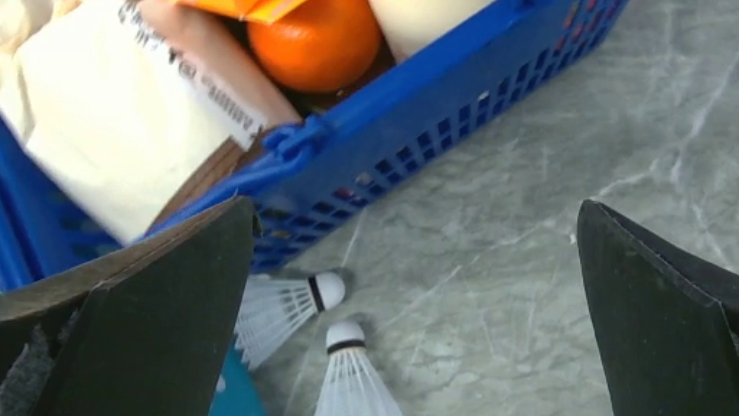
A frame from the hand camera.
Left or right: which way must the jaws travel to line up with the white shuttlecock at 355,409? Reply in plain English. For alignment with the white shuttlecock at 355,409, the direction of travel is left.
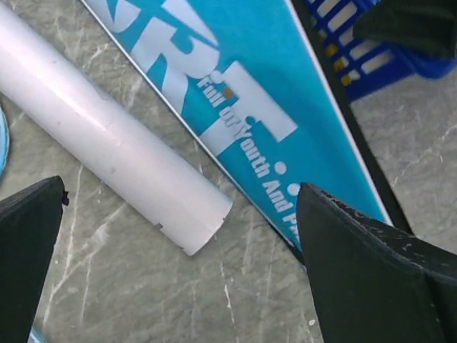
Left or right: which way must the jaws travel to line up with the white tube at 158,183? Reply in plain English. For alignment with the white tube at 158,183, the direction of travel is left.
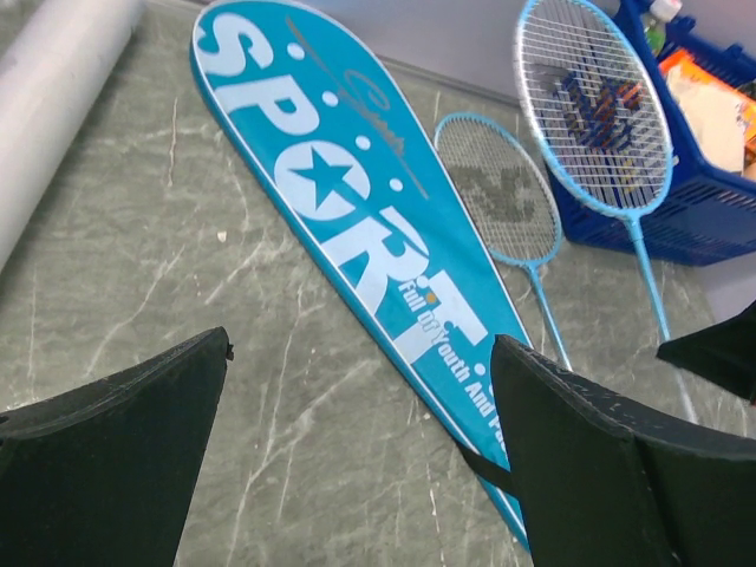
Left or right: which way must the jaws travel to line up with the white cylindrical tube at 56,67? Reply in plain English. For alignment with the white cylindrical tube at 56,67, the direction of travel is left.
